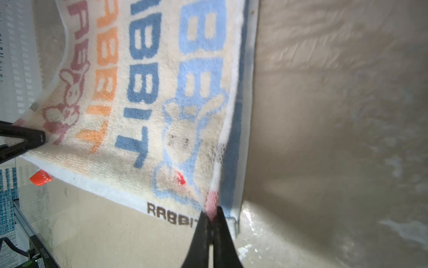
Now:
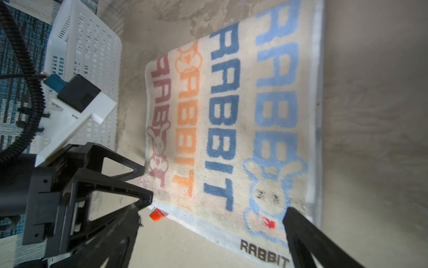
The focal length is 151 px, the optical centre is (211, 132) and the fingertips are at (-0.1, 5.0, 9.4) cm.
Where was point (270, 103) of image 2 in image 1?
[196, 19]
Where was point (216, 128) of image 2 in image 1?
[138, 64]
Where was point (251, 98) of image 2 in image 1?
[175, 15]
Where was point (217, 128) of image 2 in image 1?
[139, 64]
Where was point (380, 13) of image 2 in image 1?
out of view
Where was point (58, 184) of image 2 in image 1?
out of view
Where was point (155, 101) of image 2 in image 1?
[74, 37]
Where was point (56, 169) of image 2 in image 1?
out of view
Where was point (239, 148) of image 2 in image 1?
[162, 87]
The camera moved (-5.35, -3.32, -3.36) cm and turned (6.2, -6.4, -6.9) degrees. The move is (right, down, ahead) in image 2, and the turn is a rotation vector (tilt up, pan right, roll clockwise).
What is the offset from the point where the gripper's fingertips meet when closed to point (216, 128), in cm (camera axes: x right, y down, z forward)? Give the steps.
In image 1: (138, 64)
Lens distortion: small
Without the rotation = (138, 64) rotated by (-6.2, 6.4, 6.9) degrees = (167, 79)
Disparity in x = 167 - 216 = -49 px
Pixels from centre = 167 - 211 = -44 px
Depth = (focal length × move right - pixels from centre × move ahead) / disparity = (151 × (-5.35) - (-44) × (-3.36)) / (-49) = (-807.85 - 147.84) / (-49) = -955.69 / (-49) = 19.5 cm
Right of the camera = (x - centre x) × depth / focal length = (216 - 211) × 19.5 / 151 = 0.6 cm
Down from the camera = (y - centre y) × depth / focal length = (128 - 132) × 19.5 / 151 = -0.5 cm
Offset = (right, down, depth) - fingertips = (0.6, -0.5, 19.5) - (-0.1, 5.0, 9.4) = (0.7, -5.5, 10.1) cm
Between the fingers? no
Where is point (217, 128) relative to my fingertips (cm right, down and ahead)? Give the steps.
In image 1: (139, 64)
Lens distortion: small
Without the rotation = (139, 64) rotated by (-6.2, 6.4, 6.9) degrees = (168, 79)
Disparity in x = 168 - 217 = -49 px
Pixels from centre = 168 - 211 = -43 px
Depth = (focal length × move right - pixels from centre × move ahead) / disparity = (151 × (-5.35) - (-43) × (-3.36)) / (-49) = (-807.85 - 144.48) / (-49) = -952.33 / (-49) = 19.4 cm
Right of the camera = (x - centre x) × depth / focal length = (217 - 211) × 19.4 / 151 = 0.8 cm
Down from the camera = (y - centre y) × depth / focal length = (128 - 132) × 19.4 / 151 = -0.5 cm
Offset = (right, down, depth) - fingertips = (0.8, -0.5, 19.4) - (-0.1, 5.0, 9.4) = (0.9, -5.5, 10.0) cm
Between the fingers? no
